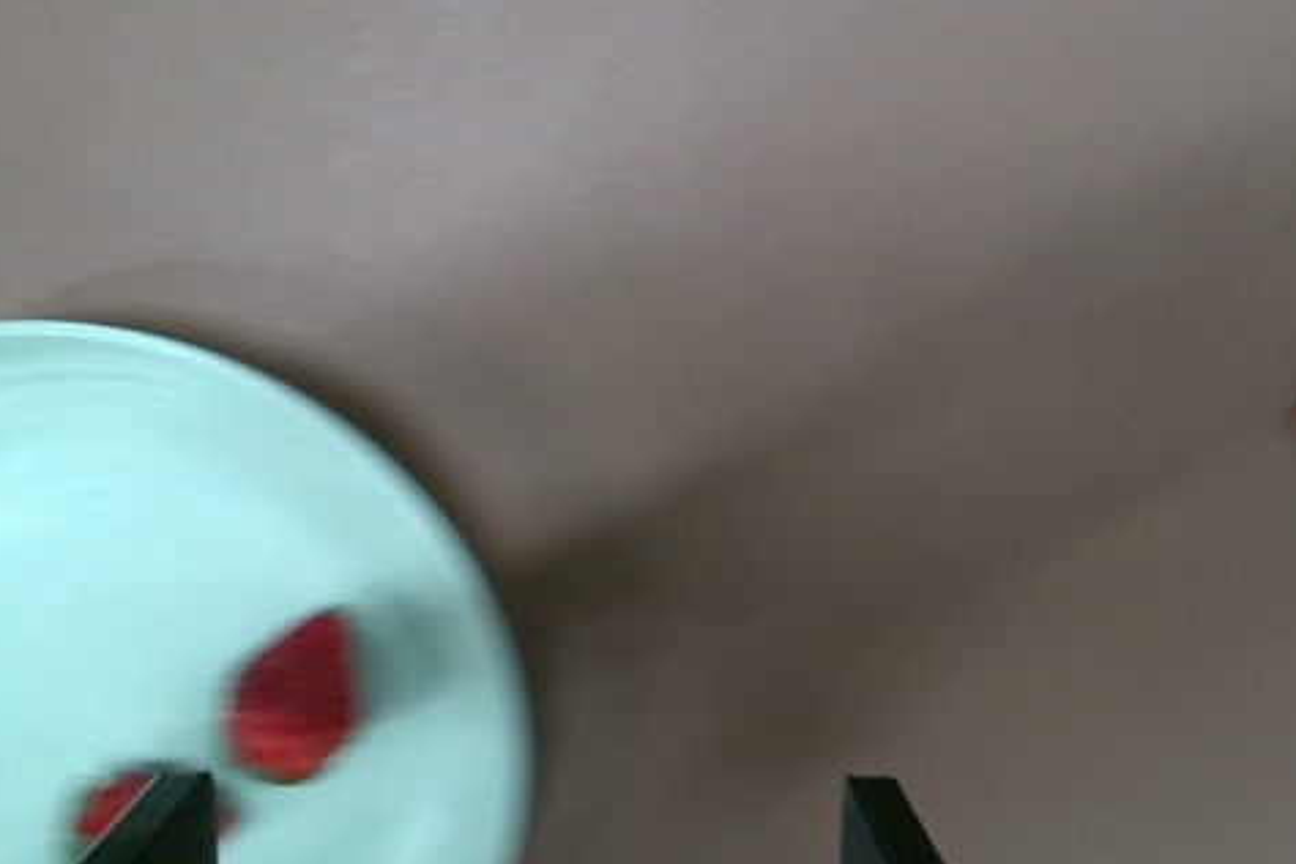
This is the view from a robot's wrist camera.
- If the image were cropped to keep only x < width / 2, would the part of the plate located at column 9, row 542 be cut out?
- No.
- Would a gripper entering from the left border of the photo reach the strawberry located at column 291, row 714 sooner than one entering from the right border?
- Yes.
